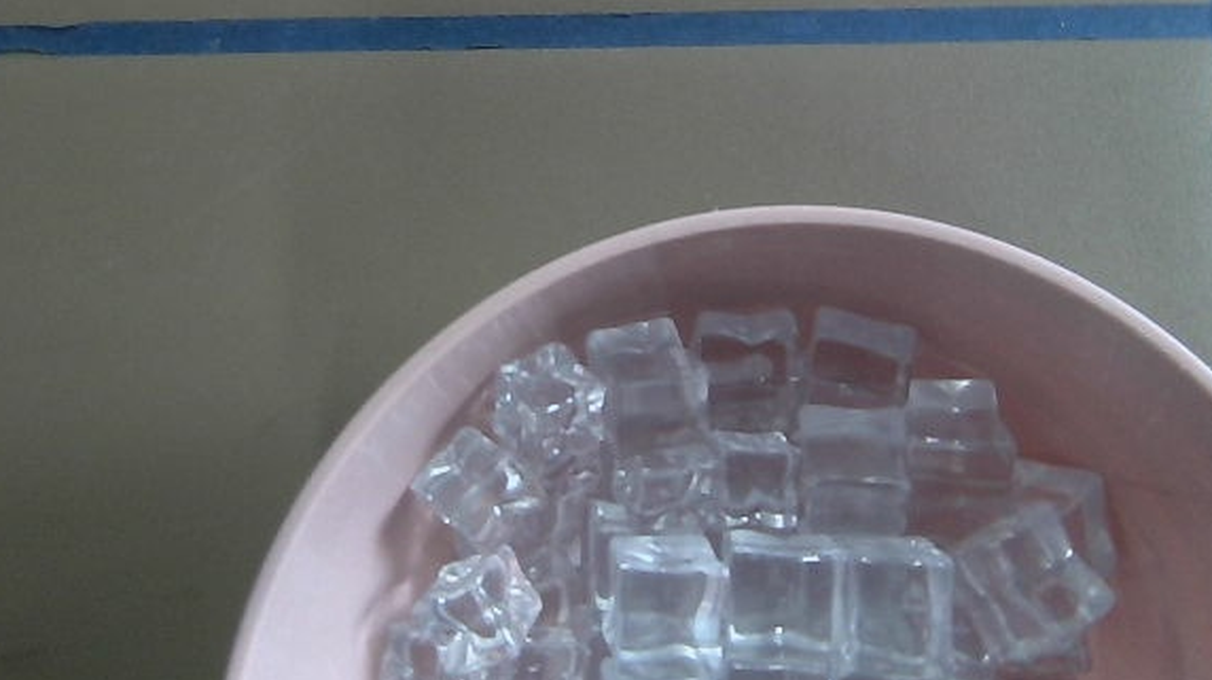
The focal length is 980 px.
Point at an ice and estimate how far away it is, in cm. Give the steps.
Pixel: (471, 481)
Endpoints: (438, 451), (536, 545)
Span in pixels = √((536 − 438)² + (545 − 451)²) = 136 px
Actual span ≈ 3.0 cm
Depth = focal length × actual span ÷ span in pixels = 980 × 3.0 ÷ 136 = 21.6 cm
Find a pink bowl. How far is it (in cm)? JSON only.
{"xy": [1102, 392], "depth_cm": 19.5}
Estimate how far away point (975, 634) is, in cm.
21.0
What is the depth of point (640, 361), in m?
0.222
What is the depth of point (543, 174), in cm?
27.7
